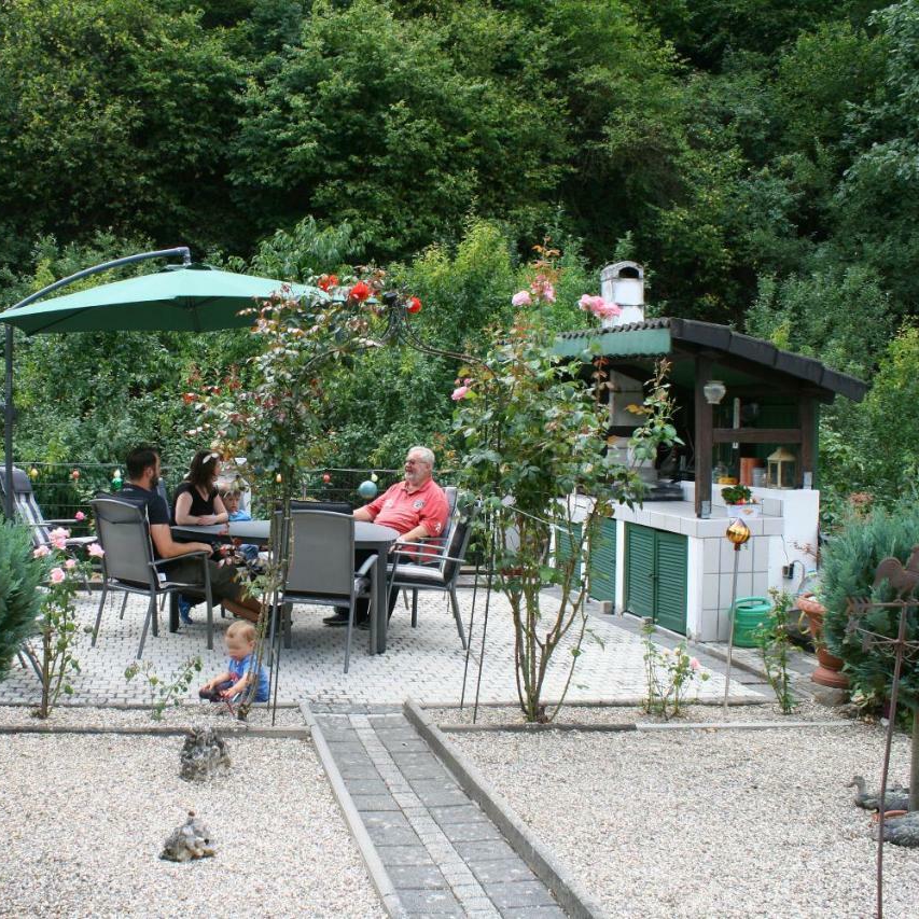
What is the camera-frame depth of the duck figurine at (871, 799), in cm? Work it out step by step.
Edges: (847, 784), (909, 800)
Real size across the line of sight ~ 24.2 cm
Size in pixels = sqrt((909 - 847)**2 + (800 - 784)**2) = 64 px
Focal length ~ 1090 px
Distance = focal length * real size / size in pixels = 1090 * 24.2 / 64 = 412.2 cm
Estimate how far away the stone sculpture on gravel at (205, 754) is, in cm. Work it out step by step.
Edges: (204, 727), (204, 781)
Real size across the line of sight ~ 21.7 cm
Size in pixels = 781 - 727 = 54 px
Distance = focal length * real size / size in pixels = 1090 * 21.7 / 54 = 438.0 cm
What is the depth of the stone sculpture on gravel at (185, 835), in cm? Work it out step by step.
Edges: (161, 852), (216, 852)
Real size across the line of sight ~ 18.3 cm
Size in pixels = 216 - 161 = 55 px
Distance = focal length * real size / size in pixels = 1090 * 18.3 / 55 = 362.7 cm
